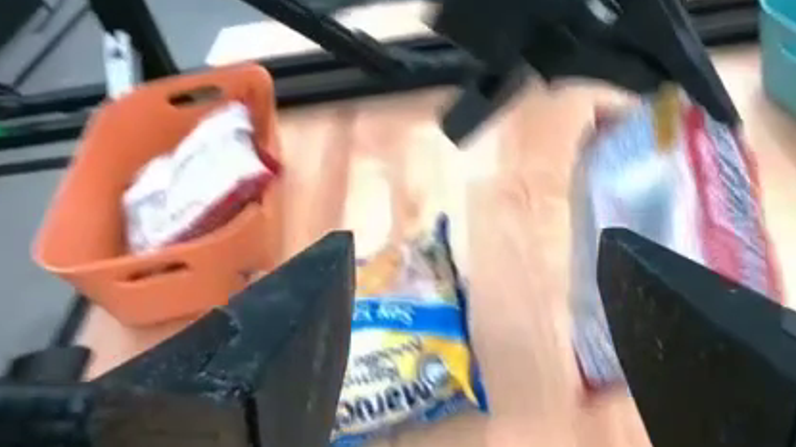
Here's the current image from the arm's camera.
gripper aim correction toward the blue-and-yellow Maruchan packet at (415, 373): left: 1 cm and down: 17 cm
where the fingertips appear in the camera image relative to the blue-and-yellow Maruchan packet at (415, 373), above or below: above
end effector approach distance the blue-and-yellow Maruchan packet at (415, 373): 17 cm
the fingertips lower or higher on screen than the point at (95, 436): higher
